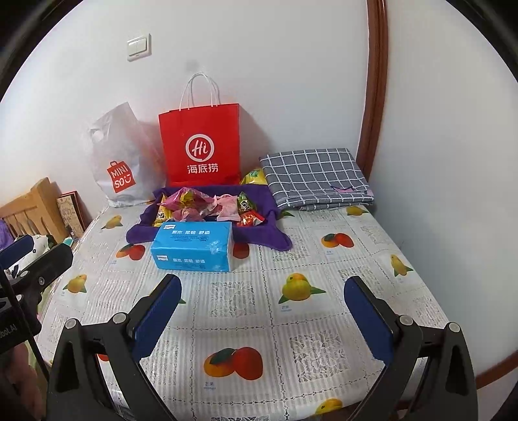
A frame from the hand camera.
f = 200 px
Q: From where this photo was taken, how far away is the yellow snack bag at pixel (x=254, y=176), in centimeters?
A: ~61.4 cm
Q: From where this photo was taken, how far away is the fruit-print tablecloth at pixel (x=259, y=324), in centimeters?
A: ~28.1 cm
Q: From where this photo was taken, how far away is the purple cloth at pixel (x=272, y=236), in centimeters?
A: ~42.2 cm
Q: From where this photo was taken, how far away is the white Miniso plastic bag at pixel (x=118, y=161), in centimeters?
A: ~46.1 cm
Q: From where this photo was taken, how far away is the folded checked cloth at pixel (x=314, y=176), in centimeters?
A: ~62.0 cm
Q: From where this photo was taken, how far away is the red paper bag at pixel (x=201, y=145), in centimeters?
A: ~52.0 cm
